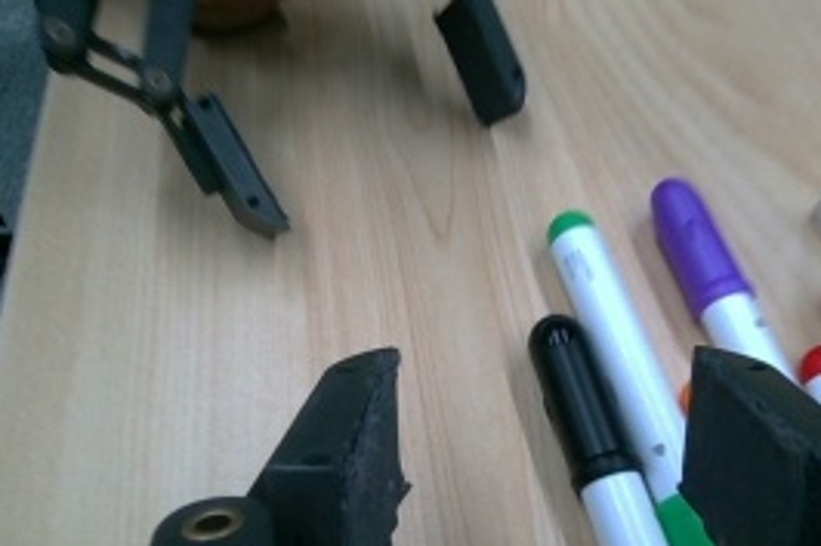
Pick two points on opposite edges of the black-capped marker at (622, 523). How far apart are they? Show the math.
Real size ≈ 1.4 cm
Opposite edges: (595, 534), (655, 512)
Size in the image = √((655 - 595)² + (534 - 512)²) = 64 px
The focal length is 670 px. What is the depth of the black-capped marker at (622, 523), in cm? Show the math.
Distance = focal length · real size / size in the image = 670 · 1.4 / 64 = 14.7 cm
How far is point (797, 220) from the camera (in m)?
0.217
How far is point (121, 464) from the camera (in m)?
0.163
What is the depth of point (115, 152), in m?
0.218
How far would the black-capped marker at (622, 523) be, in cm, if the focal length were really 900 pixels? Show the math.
Distance = focal length · real size / size in the image = 900 · 1.4 / 64 = 19.7 cm
